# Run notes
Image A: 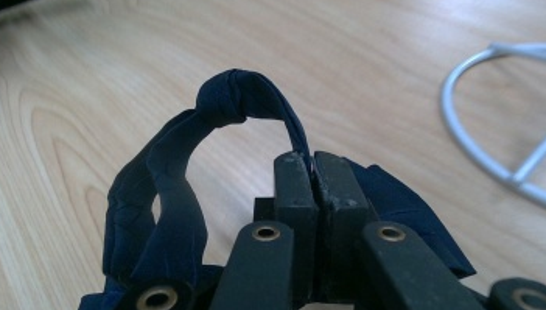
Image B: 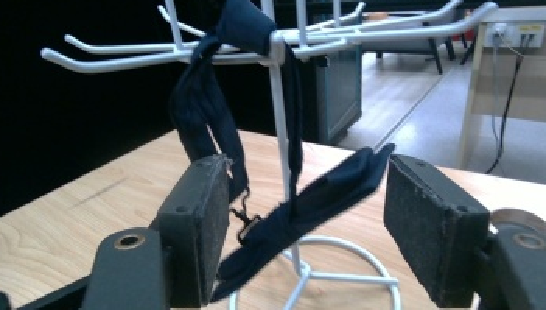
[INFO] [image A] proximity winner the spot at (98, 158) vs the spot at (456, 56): the spot at (98, 158)
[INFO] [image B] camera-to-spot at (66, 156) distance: 110.6 cm
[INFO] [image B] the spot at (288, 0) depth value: 128.6 cm
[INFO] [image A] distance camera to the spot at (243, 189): 16.8 cm
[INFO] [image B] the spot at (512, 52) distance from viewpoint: 115.3 cm
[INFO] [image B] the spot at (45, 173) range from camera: 106.6 cm
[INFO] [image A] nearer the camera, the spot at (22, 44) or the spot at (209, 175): the spot at (209, 175)
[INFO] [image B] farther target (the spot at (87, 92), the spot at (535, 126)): the spot at (535, 126)
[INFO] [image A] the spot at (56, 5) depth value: 32.4 cm
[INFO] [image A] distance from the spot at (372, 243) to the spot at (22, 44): 32.8 cm
